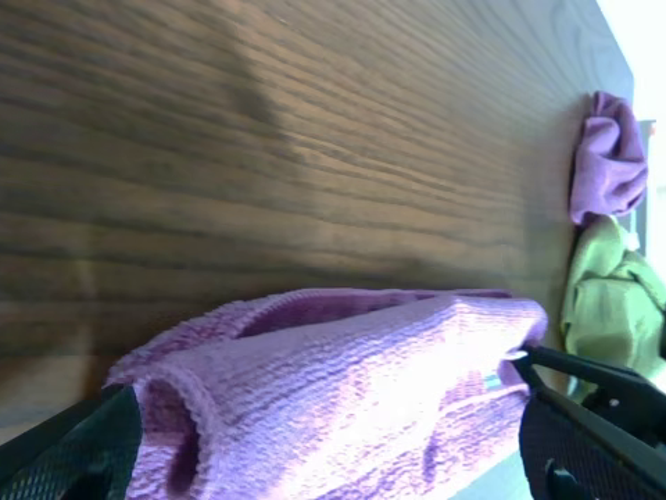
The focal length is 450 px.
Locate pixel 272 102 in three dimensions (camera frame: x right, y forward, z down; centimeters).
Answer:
(-2.1, 15.7, -5.2)

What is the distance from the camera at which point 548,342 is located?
0.433m

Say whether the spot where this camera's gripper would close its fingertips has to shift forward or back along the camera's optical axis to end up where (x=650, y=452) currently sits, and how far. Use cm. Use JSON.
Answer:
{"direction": "back", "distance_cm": 2.9}

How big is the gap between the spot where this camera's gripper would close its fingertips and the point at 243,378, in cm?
2.5

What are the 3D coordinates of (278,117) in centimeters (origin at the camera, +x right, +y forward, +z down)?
(-1.9, 15.9, -4.7)

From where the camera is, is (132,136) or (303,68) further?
(303,68)

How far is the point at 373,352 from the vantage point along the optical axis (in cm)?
14.9

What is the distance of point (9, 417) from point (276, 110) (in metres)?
0.117

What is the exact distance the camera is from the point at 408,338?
0.552ft

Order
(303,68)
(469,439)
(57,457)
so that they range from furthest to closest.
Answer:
(469,439) → (303,68) → (57,457)

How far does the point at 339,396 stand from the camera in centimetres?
13.2

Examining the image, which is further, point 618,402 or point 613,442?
point 618,402

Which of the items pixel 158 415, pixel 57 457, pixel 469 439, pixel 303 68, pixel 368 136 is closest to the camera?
pixel 57 457

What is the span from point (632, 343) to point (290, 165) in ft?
1.492

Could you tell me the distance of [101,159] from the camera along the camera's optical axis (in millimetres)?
113

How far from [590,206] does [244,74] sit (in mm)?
447

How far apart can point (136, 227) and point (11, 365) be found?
0.142 ft

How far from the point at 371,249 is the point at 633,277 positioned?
0.446 metres

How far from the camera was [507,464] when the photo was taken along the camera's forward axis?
14.02 inches

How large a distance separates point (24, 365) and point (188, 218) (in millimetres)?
55

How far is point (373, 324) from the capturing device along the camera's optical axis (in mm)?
161

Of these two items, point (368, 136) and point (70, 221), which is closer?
point (70, 221)

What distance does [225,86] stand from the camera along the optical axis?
0.141m

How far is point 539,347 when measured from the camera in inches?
11.92

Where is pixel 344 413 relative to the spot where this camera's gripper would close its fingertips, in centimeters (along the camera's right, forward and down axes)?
(0.6, 3.8, 1.4)

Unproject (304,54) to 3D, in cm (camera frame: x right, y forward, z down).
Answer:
(-1.1, 16.8, -7.3)

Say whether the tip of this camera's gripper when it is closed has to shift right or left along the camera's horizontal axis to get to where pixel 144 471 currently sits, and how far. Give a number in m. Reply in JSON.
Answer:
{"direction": "left", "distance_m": 0.044}
